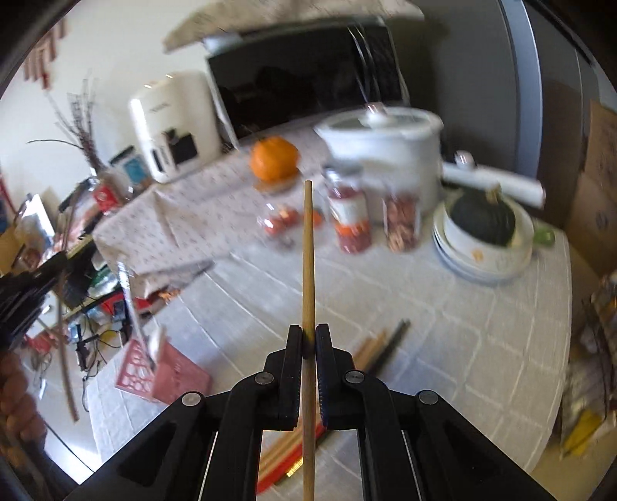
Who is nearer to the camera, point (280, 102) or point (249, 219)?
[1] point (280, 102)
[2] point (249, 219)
1
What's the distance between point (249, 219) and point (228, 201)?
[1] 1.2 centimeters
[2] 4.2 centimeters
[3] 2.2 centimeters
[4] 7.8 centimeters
4
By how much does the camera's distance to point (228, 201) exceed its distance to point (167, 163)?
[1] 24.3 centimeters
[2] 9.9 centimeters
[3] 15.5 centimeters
3
